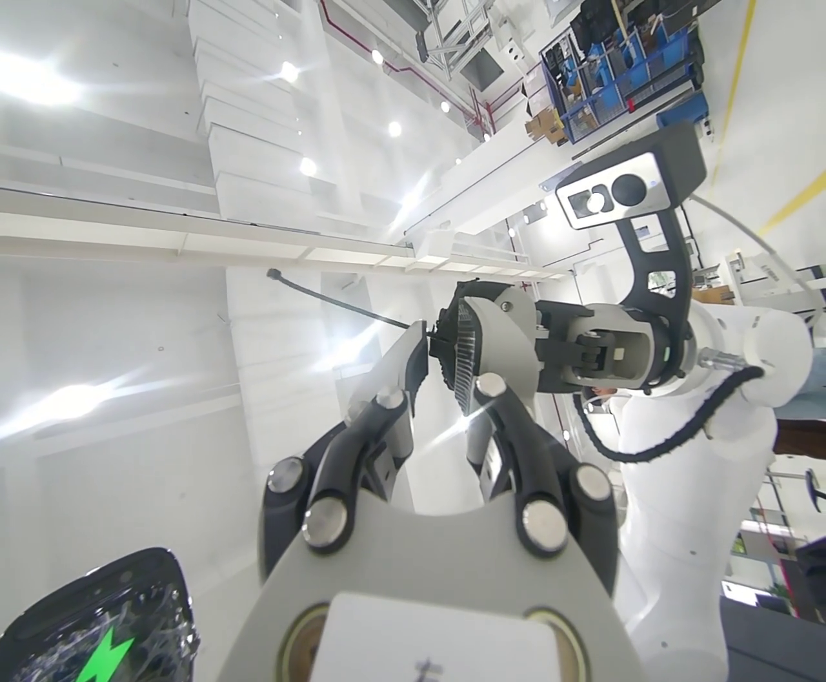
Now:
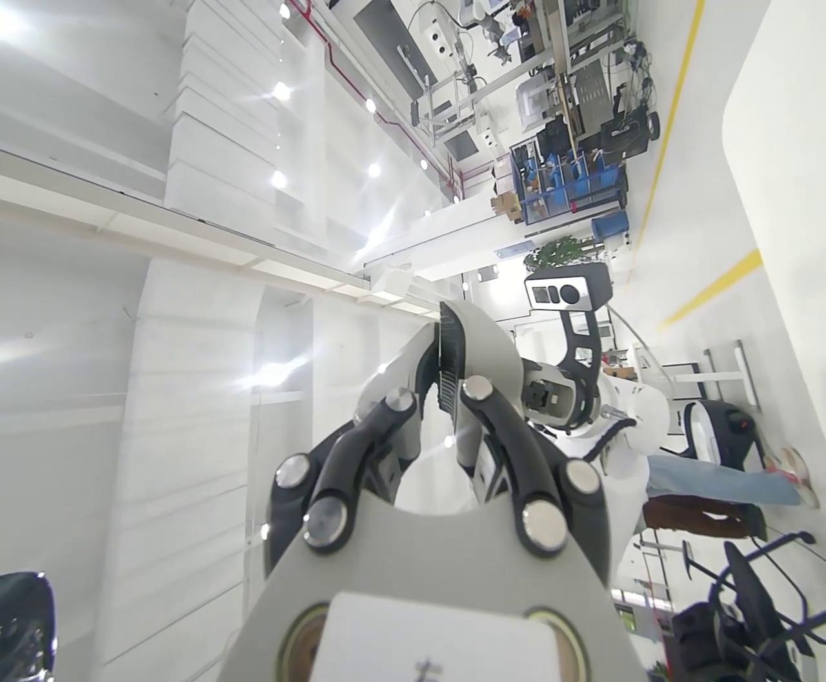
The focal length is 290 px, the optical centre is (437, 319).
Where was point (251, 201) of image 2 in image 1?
[289, 195]
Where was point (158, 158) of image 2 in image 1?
[205, 175]
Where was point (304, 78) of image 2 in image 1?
[308, 52]
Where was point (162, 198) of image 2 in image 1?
[219, 211]
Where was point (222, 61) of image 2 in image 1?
[229, 58]
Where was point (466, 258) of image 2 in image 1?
[508, 200]
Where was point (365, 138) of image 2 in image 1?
[378, 94]
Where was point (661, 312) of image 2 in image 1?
[765, 211]
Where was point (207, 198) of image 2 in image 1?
[253, 202]
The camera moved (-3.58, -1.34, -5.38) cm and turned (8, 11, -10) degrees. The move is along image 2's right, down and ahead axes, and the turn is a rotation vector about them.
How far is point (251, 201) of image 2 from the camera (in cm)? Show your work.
In image 1: (289, 195)
Lens distortion: small
With the camera's turn undone = (289, 195) rotated by (-8, -11, 10) degrees = (245, 199)
Shift in x = 245 − 251 = -6 px, too small to triangulate
Estimated depth ≈ 405.4 cm
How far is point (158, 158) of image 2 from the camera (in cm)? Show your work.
In image 1: (205, 175)
Lens distortion: small
With the camera's turn undone = (205, 175) rotated by (-8, -11, 10) degrees = (151, 155)
Shift in x = 151 − 158 = -7 px, too small to triangulate
Estimated depth ≈ 363.6 cm
